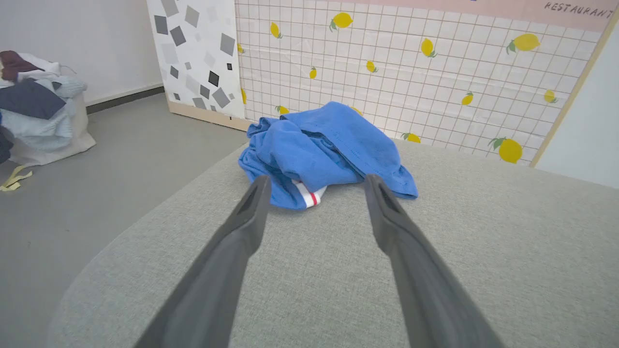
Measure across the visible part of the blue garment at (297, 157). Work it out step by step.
Physical size ≈ 20.6 cm
Edges: (239, 163), (396, 148)
Size in the image = sqrt((396 - 239)^2 + (163 - 148)^2) = 158 px
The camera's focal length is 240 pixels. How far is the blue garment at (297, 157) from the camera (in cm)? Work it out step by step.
Distance from the camera = focal length * physical size / size in the image = 240 * 20.6 / 158 = 31.3 cm
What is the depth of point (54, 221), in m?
0.715
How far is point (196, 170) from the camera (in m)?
0.976
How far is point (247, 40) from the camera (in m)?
1.021
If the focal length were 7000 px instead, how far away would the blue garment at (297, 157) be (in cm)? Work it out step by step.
Distance from the camera = focal length * physical size / size in the image = 7000 * 20.6 / 158 = 912.7 cm
